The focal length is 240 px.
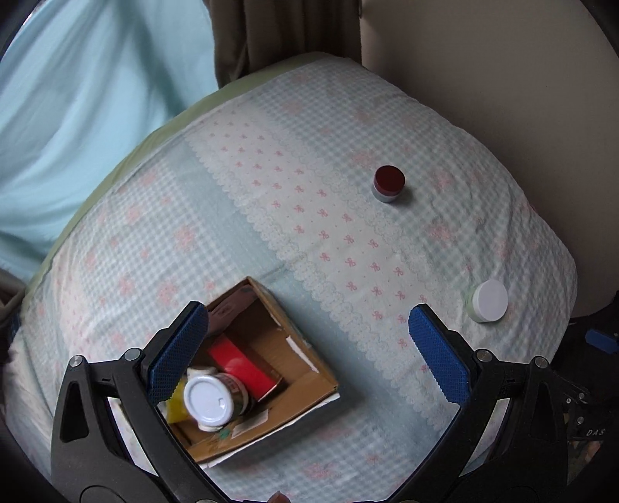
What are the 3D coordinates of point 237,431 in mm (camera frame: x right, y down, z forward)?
(-96, 261, 227)

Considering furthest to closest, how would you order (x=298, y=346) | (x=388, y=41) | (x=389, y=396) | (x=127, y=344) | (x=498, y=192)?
1. (x=388, y=41)
2. (x=498, y=192)
3. (x=127, y=344)
4. (x=389, y=396)
5. (x=298, y=346)

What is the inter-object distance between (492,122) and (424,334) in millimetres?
708

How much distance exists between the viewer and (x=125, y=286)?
1.186 ft

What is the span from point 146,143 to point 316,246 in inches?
20.69

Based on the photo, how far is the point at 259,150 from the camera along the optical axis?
1.463 feet

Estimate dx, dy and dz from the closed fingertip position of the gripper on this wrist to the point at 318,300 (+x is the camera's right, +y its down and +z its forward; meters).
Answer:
(0.014, 0.062, 0.222)

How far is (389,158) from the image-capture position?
1.395ft

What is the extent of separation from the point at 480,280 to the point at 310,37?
834 millimetres

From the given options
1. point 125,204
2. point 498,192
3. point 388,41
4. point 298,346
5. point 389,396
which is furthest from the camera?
point 388,41

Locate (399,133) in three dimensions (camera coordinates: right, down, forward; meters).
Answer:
(0.190, -0.219, 0.445)

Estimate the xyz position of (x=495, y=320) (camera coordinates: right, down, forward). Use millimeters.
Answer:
(297, 134, 276)

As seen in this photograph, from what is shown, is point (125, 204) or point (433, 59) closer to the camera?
point (125, 204)

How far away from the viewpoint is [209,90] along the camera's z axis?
704 millimetres

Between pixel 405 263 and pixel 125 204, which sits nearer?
pixel 405 263

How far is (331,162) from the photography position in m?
0.429

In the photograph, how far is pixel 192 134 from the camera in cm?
47.1

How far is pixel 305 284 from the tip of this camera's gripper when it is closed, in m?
0.233

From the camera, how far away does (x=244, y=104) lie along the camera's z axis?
0.493 meters

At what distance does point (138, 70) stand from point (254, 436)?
2.989 ft

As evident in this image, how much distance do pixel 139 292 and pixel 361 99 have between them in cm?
63.2

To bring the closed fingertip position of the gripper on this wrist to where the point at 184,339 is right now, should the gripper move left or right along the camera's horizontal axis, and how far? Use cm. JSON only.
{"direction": "left", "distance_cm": 5.3}

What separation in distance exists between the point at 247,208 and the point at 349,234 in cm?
18.0

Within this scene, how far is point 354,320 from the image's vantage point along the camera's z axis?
0.340 m

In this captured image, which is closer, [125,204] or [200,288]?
[200,288]

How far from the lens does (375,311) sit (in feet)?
1.122

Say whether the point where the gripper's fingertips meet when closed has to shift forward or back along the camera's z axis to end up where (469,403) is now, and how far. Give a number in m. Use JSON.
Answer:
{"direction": "back", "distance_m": 0.087}
